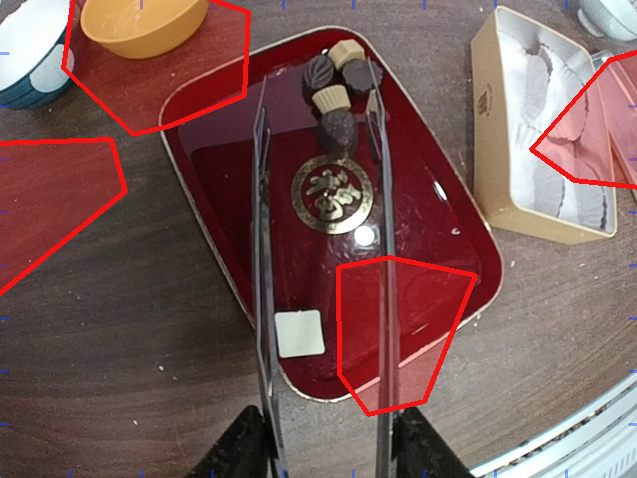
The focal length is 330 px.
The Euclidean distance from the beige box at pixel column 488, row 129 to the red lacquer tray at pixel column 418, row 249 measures 0.11 m.
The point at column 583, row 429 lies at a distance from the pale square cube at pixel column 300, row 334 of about 0.29 m.
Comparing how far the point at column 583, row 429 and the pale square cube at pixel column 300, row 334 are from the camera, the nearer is the pale square cube at pixel column 300, row 334.
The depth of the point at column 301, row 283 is 0.22 m.
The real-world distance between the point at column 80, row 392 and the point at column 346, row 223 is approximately 0.24 m.
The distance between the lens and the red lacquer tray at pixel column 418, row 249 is 0.23 m.
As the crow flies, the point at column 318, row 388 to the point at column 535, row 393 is 0.18 m.
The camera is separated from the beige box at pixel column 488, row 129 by 0.22 m.
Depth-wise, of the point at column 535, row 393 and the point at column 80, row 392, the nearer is the point at column 80, row 392.
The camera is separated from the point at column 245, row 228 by 0.22 m.
